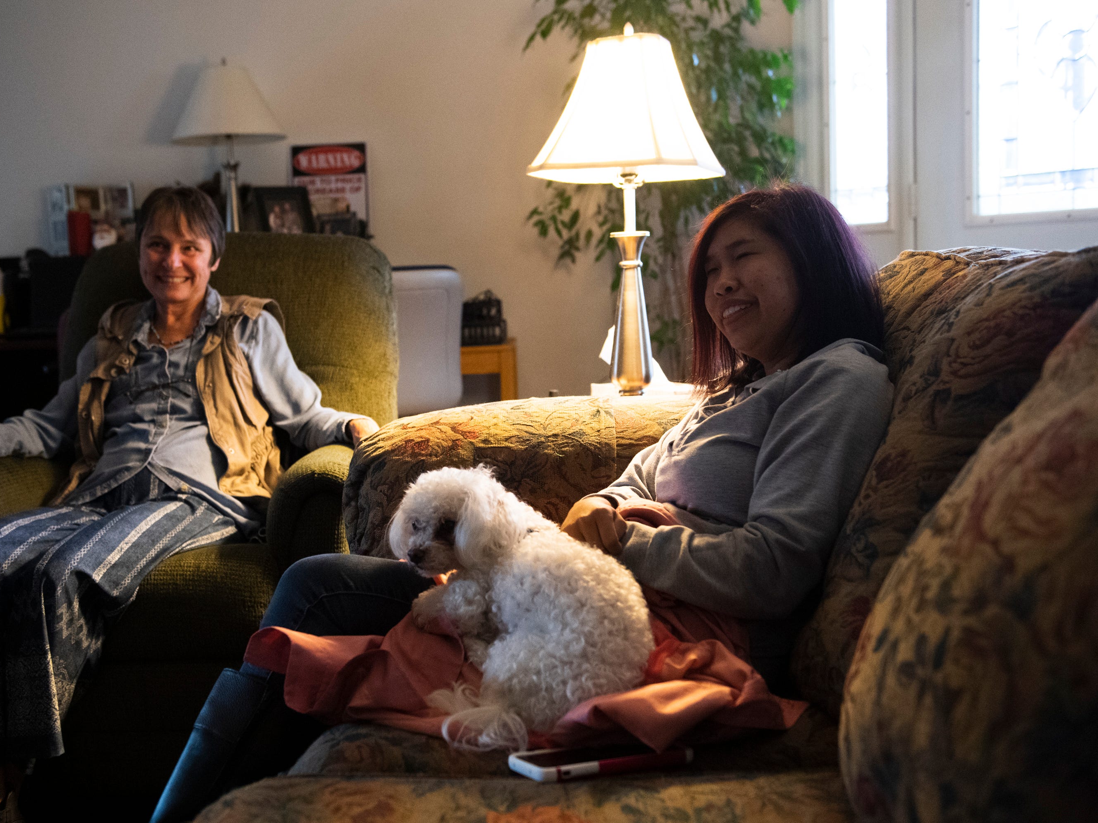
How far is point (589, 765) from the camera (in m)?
0.863
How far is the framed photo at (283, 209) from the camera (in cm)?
356.6
